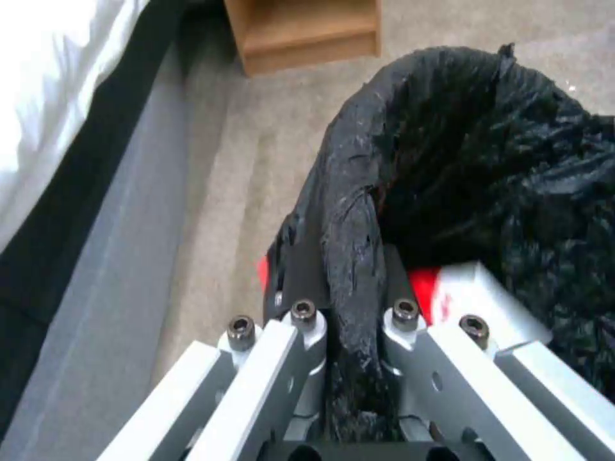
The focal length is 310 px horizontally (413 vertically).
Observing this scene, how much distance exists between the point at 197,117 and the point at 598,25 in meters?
1.026

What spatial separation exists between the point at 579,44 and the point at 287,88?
0.709m

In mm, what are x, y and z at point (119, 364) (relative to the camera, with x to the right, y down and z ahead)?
(-299, 153, 487)

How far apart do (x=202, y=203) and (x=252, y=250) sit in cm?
17.7

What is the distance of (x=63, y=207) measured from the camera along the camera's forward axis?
16.66 inches

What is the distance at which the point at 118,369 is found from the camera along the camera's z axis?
485mm

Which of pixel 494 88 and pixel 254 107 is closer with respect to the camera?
pixel 494 88

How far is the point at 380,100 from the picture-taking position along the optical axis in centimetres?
14.4

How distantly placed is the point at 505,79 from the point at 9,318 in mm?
509

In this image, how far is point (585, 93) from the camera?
2.183 ft

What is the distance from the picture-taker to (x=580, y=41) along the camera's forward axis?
73.9cm

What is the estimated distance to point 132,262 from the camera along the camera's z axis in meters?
0.530

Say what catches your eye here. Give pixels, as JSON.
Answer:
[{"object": "trash bin", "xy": [474, 166]}, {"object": "packet", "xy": [468, 287]}]

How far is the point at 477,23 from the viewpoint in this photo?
2.775 ft

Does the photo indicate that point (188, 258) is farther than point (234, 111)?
No

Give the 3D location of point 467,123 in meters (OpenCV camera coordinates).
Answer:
(0.087, -0.046, 0.173)

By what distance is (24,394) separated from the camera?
1.234 ft
